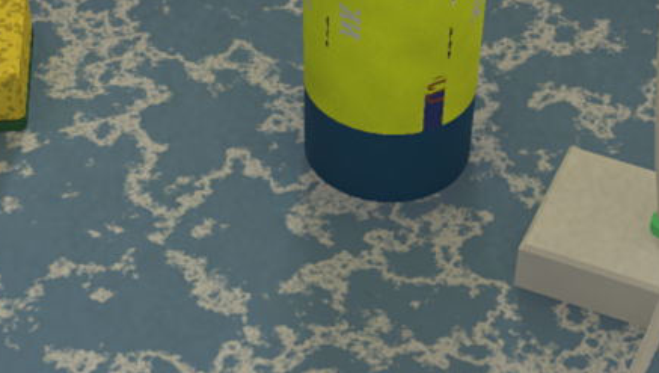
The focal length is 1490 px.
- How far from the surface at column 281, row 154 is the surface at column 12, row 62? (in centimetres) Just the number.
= 12.5
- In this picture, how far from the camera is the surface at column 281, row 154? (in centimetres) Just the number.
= 67.8
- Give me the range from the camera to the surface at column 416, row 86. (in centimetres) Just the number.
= 61.2
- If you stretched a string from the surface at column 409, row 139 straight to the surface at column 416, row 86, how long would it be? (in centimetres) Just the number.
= 2.9
